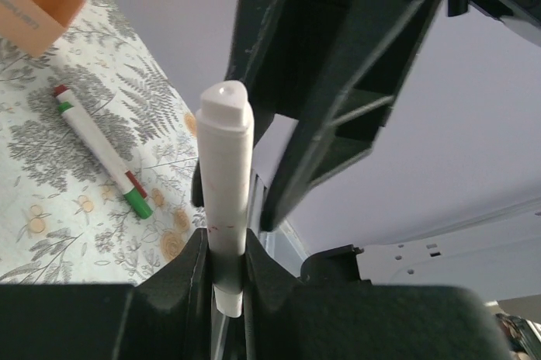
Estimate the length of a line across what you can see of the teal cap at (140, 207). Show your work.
True size ~ 2.9 cm
Edge pixels: (130, 191), (147, 217)
Size in the image = sqrt((147 - 130)**2 + (217 - 191)**2) = 31 px
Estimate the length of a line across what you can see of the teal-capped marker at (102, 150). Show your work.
True size ~ 12.3 cm
Edge pixels: (64, 101), (151, 214)
Size in the image = sqrt((151 - 64)**2 + (214 - 101)**2) = 143 px
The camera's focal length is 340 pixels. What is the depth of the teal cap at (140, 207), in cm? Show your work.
Depth = focal length * true size / size in the image = 340 * 2.9 / 31 = 31.8 cm
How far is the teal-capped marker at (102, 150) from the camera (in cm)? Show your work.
Depth = focal length * true size / size in the image = 340 * 12.3 / 143 = 29.2 cm
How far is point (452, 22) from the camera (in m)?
0.469
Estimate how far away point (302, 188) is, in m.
0.101
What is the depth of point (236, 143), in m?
0.074
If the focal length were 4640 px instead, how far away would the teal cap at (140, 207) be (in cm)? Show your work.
Depth = focal length * true size / size in the image = 4640 * 2.9 / 31 = 434.1 cm
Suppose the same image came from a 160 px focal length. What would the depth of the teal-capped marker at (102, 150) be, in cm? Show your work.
Depth = focal length * true size / size in the image = 160 * 12.3 / 143 = 13.8 cm
